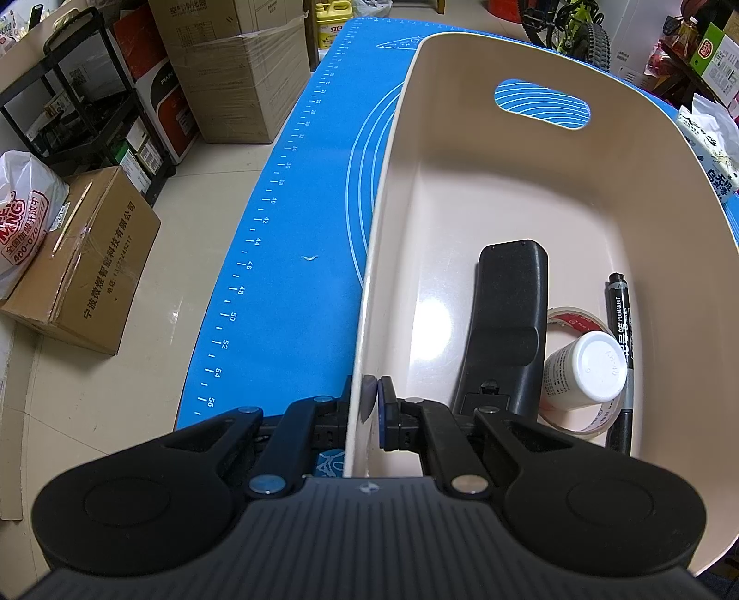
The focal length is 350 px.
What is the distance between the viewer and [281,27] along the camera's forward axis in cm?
68.5

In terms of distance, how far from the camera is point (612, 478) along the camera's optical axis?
5.2 centimetres

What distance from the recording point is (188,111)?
81.9 centimetres

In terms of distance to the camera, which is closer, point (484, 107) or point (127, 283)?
point (484, 107)

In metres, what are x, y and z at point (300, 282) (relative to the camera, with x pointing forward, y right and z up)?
(0.226, -0.046, 0.013)

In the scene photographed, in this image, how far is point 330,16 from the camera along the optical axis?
950 millimetres

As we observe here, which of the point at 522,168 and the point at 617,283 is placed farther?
the point at 522,168

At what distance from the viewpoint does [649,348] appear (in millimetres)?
185

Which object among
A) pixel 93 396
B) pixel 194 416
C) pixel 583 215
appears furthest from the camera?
pixel 93 396

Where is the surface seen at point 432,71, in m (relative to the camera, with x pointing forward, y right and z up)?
(0.184, 0.040, 0.148)

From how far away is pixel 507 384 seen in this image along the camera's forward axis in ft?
0.55

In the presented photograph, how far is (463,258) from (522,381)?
0.10 m

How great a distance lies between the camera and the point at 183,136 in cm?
85.6

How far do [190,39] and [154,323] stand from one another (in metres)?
0.69

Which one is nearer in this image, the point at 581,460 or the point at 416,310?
the point at 581,460

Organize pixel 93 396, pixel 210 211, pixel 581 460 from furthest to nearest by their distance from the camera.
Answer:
pixel 210 211 > pixel 93 396 > pixel 581 460

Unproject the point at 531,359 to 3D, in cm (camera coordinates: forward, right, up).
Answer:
(16.8, 8.6, -3.1)

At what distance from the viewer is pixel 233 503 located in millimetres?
51

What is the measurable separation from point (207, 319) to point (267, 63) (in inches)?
31.81

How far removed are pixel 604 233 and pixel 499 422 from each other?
250mm

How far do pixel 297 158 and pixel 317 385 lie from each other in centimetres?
19.0

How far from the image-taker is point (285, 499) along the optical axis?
0.180ft

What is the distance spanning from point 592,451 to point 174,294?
32.80 inches
